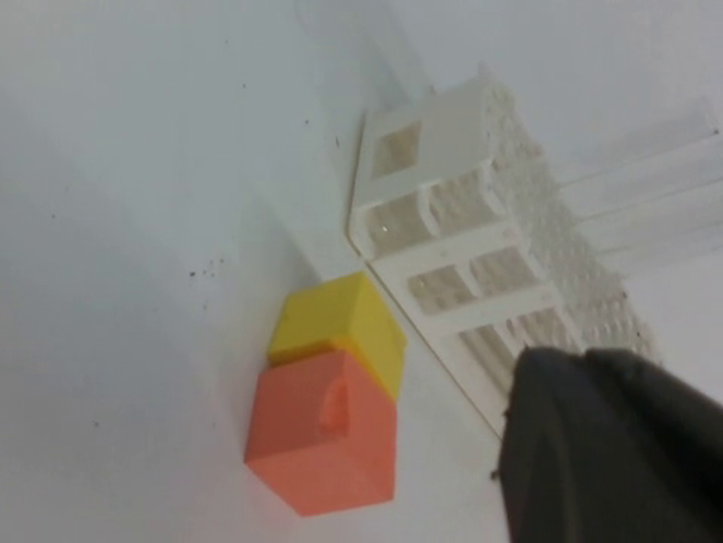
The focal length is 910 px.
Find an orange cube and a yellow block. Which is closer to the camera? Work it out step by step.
Orange cube: at (323, 430), depth ≈ 27.6 cm
Yellow block: at (342, 312), depth ≈ 31.6 cm
Compare the depths: 27.6 < 31.6
Closer to the camera: orange cube
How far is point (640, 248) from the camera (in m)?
0.637
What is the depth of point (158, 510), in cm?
24.3
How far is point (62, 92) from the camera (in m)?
0.287
